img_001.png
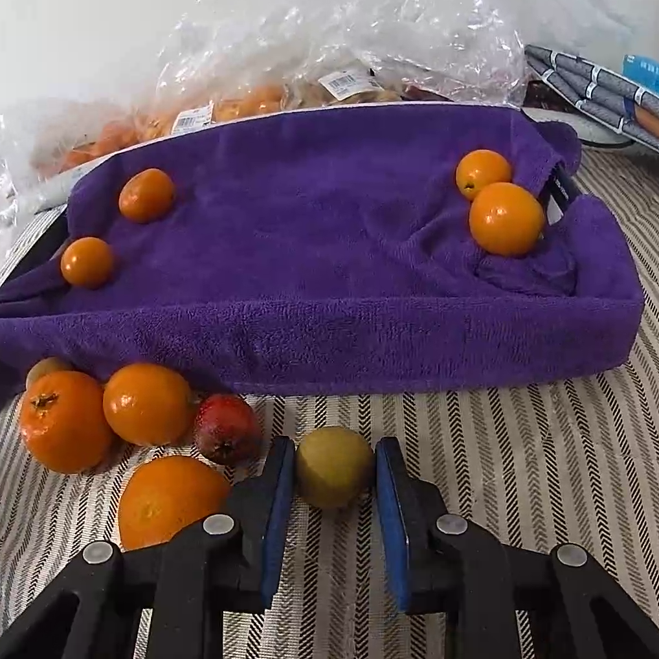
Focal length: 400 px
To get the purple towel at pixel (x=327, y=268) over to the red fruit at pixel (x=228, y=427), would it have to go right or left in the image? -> left
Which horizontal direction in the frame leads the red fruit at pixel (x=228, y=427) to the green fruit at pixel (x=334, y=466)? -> right
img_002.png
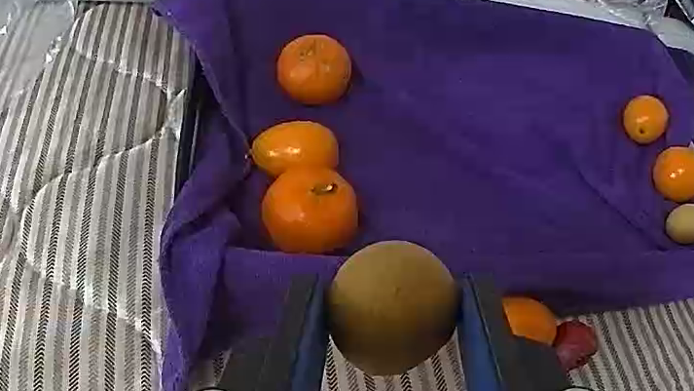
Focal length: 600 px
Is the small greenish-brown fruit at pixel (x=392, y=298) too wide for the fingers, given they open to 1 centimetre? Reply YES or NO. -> YES
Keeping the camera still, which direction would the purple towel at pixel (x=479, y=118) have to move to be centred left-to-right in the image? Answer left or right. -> left
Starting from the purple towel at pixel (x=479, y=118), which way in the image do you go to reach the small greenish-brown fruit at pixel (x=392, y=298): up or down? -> down
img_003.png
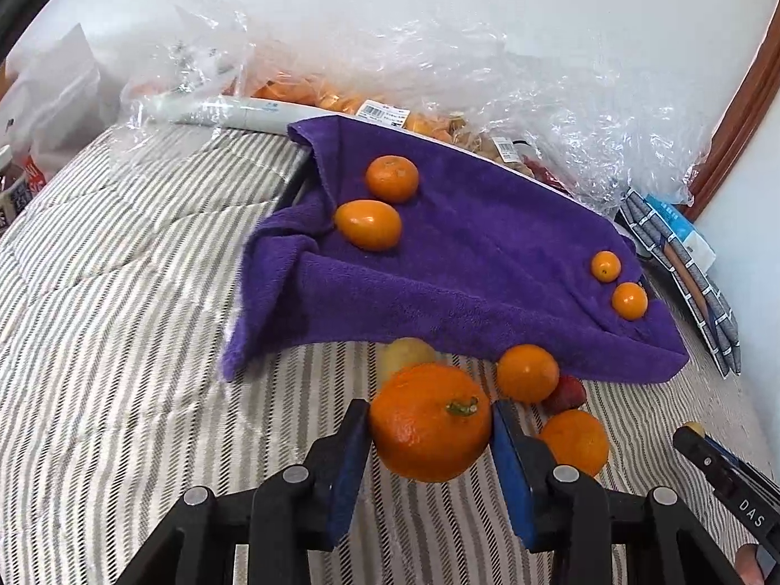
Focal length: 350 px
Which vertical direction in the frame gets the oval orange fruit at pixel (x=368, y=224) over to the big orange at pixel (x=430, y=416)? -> down
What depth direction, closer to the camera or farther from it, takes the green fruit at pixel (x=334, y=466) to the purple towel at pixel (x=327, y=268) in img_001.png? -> farther
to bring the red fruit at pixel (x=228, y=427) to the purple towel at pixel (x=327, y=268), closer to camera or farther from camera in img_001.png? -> farther
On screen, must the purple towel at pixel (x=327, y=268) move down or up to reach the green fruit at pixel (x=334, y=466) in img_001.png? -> down
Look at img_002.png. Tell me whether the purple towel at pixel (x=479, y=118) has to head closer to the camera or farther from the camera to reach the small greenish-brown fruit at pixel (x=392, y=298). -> closer
